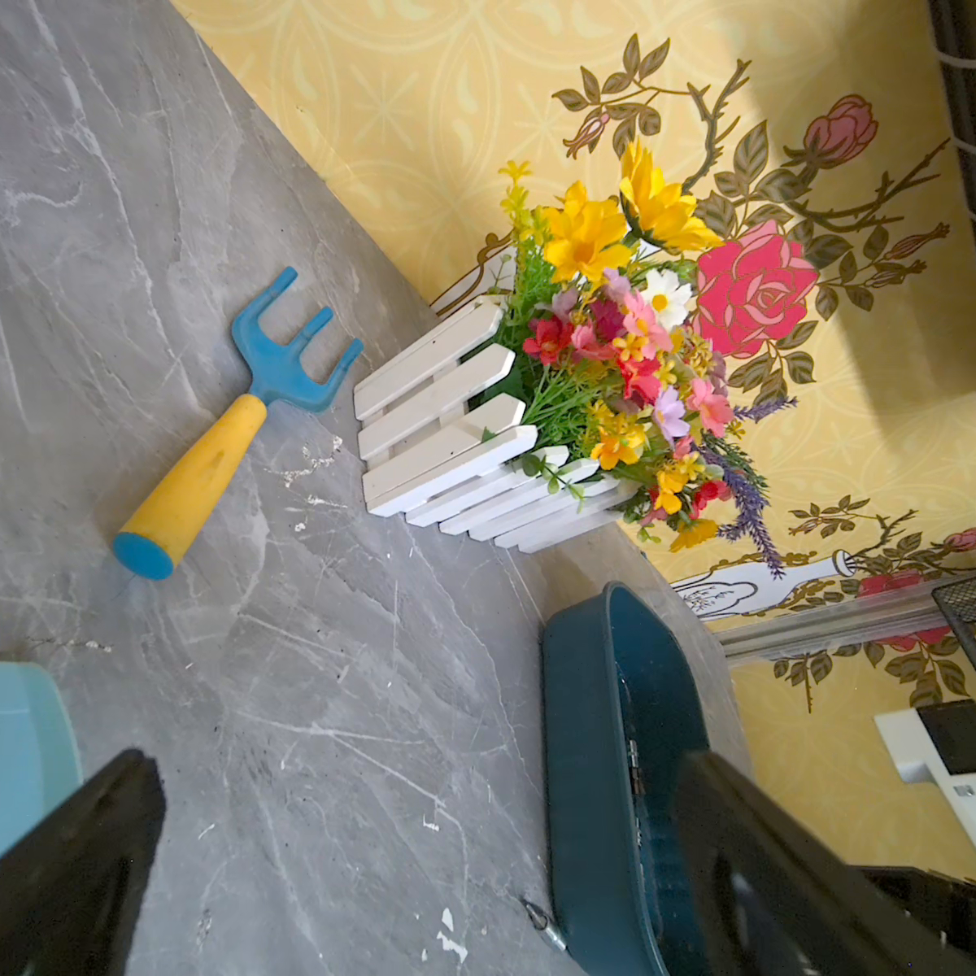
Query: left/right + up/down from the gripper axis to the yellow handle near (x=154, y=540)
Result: Move the gripper 98 mm left and 28 mm down.
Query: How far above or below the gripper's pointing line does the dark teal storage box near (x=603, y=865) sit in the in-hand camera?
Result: Shift 244 mm down to line up.
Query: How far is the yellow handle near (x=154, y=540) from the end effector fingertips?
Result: My estimate: 153 mm.
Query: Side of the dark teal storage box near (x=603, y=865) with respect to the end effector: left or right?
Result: Pretty sure it's right.
